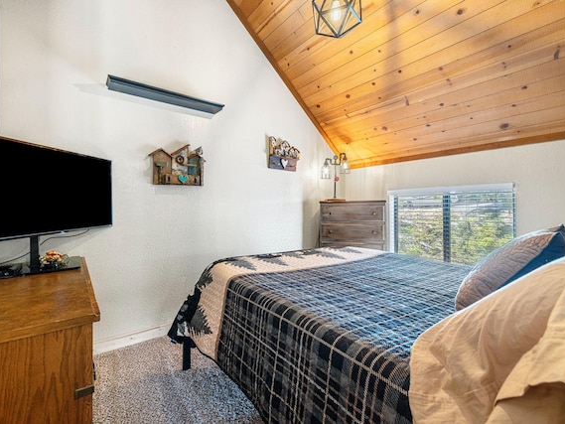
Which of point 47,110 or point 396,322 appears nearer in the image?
point 396,322

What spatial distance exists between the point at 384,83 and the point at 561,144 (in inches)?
56.9

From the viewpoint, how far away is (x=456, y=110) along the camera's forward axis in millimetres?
2446

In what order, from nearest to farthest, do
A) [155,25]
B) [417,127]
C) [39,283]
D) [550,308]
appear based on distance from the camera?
[550,308] < [39,283] < [155,25] < [417,127]

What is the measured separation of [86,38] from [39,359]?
2.22 metres

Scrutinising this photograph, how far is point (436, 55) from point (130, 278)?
2.94m

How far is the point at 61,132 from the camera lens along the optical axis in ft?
6.33

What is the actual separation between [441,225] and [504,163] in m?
0.79

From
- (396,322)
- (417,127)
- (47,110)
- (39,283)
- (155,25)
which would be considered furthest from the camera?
(417,127)

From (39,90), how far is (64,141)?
34 centimetres

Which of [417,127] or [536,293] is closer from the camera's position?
[536,293]

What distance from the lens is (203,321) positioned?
5.42ft

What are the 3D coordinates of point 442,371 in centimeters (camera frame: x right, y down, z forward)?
(34, 34, 60)

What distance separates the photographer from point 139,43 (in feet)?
7.43

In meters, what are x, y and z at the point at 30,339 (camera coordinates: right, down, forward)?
(-0.68, 0.34, 0.76)

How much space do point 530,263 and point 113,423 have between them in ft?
6.26

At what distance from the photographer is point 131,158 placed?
2215 mm

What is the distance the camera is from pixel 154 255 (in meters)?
2.33

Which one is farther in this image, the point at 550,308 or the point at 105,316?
the point at 105,316

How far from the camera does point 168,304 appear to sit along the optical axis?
2410 millimetres

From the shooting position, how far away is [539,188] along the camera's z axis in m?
2.32

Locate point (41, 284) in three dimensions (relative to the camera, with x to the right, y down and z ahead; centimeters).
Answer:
(-103, 31, 120)

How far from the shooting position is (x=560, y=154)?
7.26 feet
